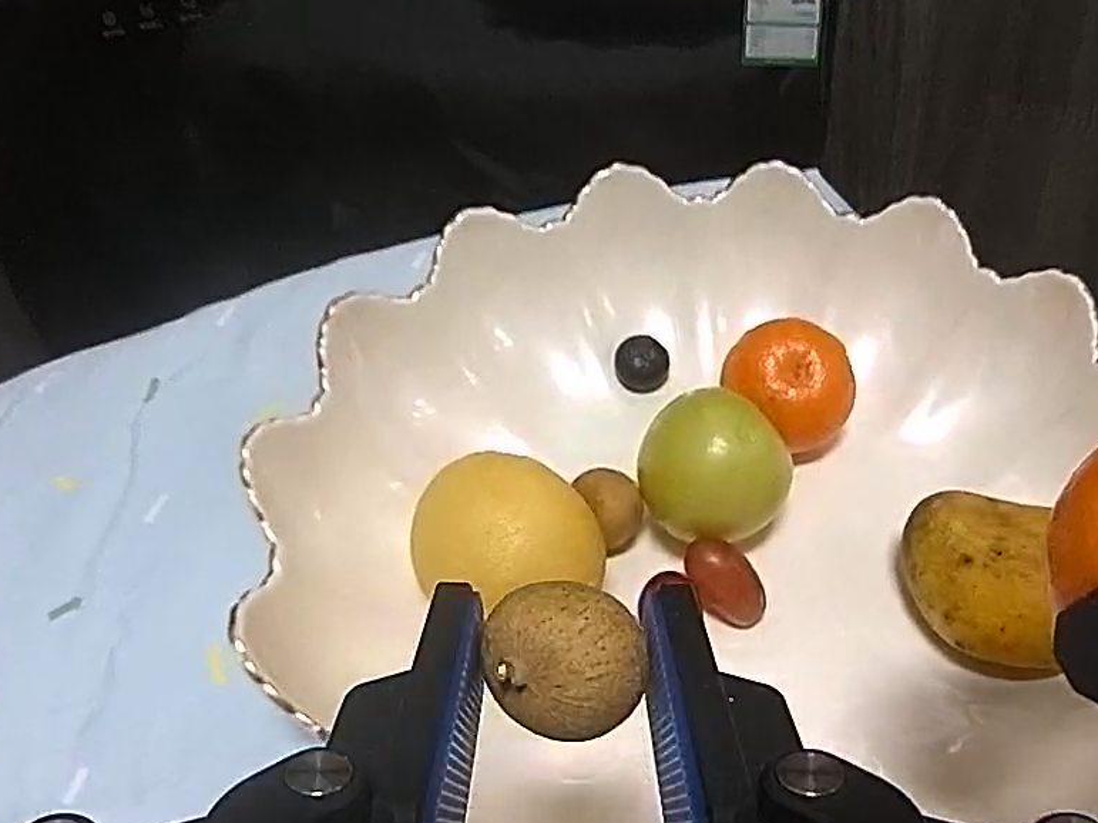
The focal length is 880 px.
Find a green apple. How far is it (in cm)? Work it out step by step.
Position in the image: (711, 463)
Edge pixels: (661, 408), (761, 527)
Apparent size = √((761 - 661)² + (527 - 408)²) = 155 px
Real size ≈ 4.8 cm
Distance from the camera = focal length · real size / apparent size = 880 · 4.8 / 155 = 27.3 cm
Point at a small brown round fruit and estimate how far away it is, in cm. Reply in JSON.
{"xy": [560, 642], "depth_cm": 10.7}
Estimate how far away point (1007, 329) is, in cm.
28.8
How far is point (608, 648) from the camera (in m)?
0.108
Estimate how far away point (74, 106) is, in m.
0.484
